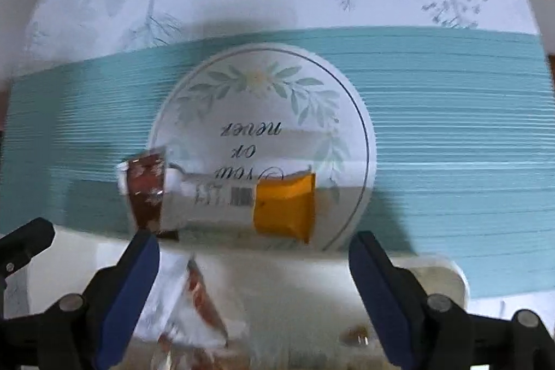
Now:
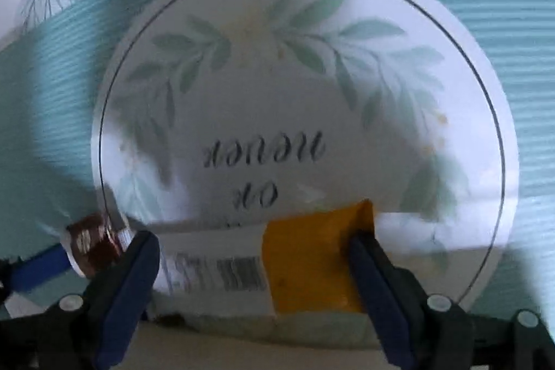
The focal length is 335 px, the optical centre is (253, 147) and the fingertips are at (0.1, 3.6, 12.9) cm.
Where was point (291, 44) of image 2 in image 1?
[274, 84]
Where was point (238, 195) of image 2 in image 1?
[235, 151]
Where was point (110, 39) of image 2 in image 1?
[184, 68]
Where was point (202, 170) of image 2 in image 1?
[219, 137]
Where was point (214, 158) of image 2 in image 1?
[227, 131]
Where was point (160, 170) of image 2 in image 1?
[195, 137]
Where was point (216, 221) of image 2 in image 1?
[221, 165]
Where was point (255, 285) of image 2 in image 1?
[248, 205]
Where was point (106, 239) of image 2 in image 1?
[154, 173]
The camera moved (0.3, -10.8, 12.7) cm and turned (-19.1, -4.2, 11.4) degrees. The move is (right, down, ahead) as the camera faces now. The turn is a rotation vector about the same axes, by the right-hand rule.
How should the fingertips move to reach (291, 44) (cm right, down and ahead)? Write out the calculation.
In image 1: (274, 84)
Lens distortion: small
Corrected for the turn = (274, 84) rotated by (19.1, 4.2, -11.4) degrees = (276, -51)
Parallax in y = -51 − 44 = -95 px
Pixels from centre = -51 − 147 = -198 px
Depth = (focal length × move down − pixels from centre × move ahead) ÷ parallax = (335 × (-10.8) − (-198) × 12.7) ÷ (-95) = (-3618 − (-2514.6)) ÷ (-95) = -1103.4 ÷ (-95) = 11.6 cm
Right of the camera = (x − centre x) × depth ÷ focal length = (291 − 253) × 11.6 ÷ 335 = 1.3 cm
Down from the camera = (y − centre y) × depth ÷ focal length = (44 − 147) × 11.6 ÷ 335 = -3.6 cm
Offset = (right, down, depth) − fingertips = (1.3, -3.6, 11.6) − (0.1, 3.6, 12.9) = (1.2, -7.2, -1.3) cm
Between the fingers? no
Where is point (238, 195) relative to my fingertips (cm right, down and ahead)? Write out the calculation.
In image 1: (235, 151)
Lens distortion: small
Corrected for the turn = (235, 151) rotated by (19.1, 4.2, -11.4) degrees = (249, 38)
Parallax in y = 38 − 195 = -157 px
Pixels from centre = 38 − 147 = -109 px
Depth = (focal length × move down − pixels from centre × move ahead) ÷ parallax = (335 × (-10.8) − (-109) × 12.7) ÷ (-157) = (-3618 − (-1384.3)) ÷ (-157) = -2233.7 ÷ (-157) = 14.2 cm
Right of the camera = (x − centre x) × depth ÷ focal length = (238 − 253) × 14.2 ÷ 335 = -0.6 cm
Down from the camera = (y − centre y) × depth ÷ focal length = (195 − 147) × 14.2 ÷ 335 = 2.0 cm
Offset = (right, down, depth) − fingertips = (-0.6, 2.0, 14.2) − (0.1, 3.6, 12.9) = (-0.7, -1.6, 1.3) cm
Between the fingers? no
